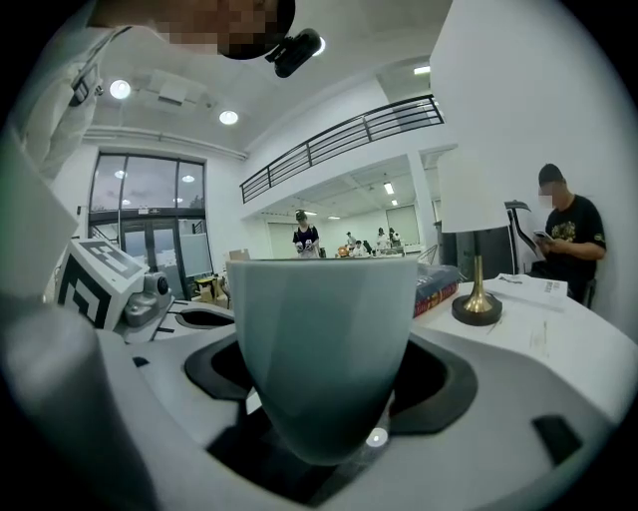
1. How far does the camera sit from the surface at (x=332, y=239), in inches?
About 248 inches
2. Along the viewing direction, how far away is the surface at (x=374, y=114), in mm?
About 2595 millimetres
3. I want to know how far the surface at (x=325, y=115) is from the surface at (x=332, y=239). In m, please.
About 4.39 metres
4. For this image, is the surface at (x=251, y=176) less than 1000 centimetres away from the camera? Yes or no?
Yes
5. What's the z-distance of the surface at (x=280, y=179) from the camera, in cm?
About 415 centimetres
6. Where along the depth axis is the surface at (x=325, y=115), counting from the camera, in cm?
About 322 centimetres
